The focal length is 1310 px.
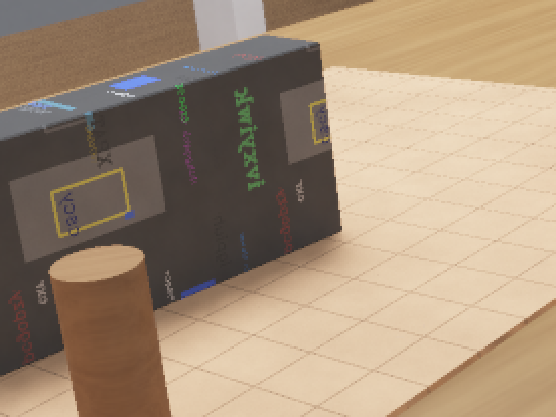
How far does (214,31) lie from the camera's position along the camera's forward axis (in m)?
2.450

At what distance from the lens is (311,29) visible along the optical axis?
1033 mm

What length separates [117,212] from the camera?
0.516 m

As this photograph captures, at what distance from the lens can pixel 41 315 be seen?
503 mm

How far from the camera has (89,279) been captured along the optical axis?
15.25 inches

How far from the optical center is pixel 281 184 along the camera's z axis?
56.5cm

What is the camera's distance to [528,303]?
1.627 feet

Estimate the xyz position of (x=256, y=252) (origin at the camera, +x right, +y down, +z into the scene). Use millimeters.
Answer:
(-9, 19, 564)

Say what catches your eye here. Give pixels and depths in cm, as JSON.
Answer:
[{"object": "box", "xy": [121, 174], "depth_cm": 51.3}, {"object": "cylinder", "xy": [115, 365], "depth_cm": 39.5}]

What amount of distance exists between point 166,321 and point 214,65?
0.108 metres

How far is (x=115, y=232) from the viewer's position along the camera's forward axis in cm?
51.7

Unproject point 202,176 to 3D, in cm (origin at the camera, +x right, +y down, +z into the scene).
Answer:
(-3.1, -1.3, 53.8)
